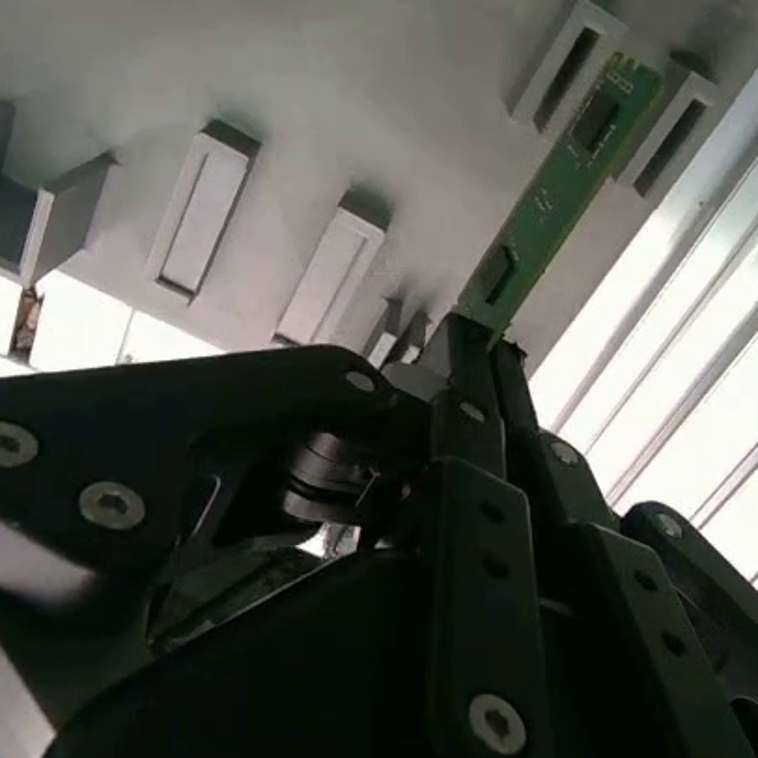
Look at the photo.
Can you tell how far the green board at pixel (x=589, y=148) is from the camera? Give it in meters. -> 0.15 meters.
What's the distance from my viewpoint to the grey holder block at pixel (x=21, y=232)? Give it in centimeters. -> 23 centimeters.
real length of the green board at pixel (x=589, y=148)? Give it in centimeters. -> 6 centimeters.
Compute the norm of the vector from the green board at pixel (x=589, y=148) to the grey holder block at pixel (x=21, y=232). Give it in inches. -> 7 inches.
